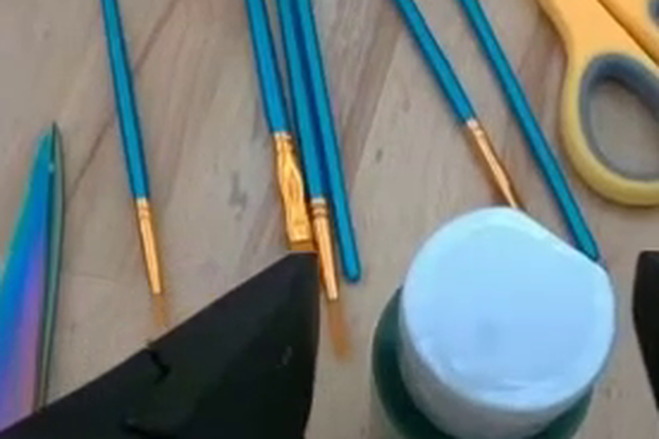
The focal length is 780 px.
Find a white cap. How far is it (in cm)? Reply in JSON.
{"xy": [504, 292], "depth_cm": 9.9}
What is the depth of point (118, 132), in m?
0.220
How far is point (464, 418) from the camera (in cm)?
9.8
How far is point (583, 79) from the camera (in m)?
0.225
